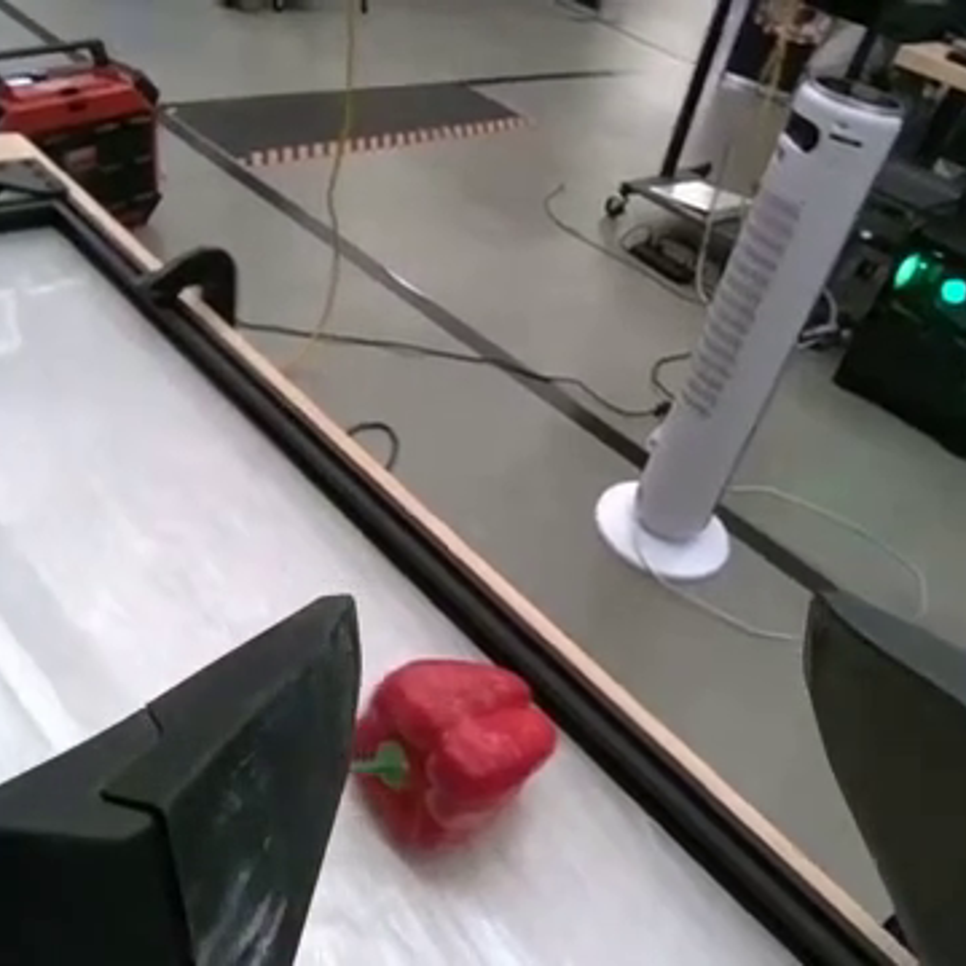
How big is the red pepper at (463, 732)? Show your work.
Actual span: about 8.2 cm
Endpoints: (367, 796), (528, 689)
Span in the image = sqrt((528 - 367)^2 + (796 - 689)^2) = 193 px
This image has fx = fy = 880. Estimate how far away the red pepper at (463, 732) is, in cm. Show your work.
Depth = focal length * actual span / span in the image = 880 * 8.2 / 193 = 37.4 cm
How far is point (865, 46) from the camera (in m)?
2.815
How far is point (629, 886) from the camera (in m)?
0.377
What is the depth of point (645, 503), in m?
1.975
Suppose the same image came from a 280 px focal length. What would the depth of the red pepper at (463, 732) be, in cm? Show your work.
Depth = focal length * actual span / span in the image = 280 * 8.2 / 193 = 11.9 cm
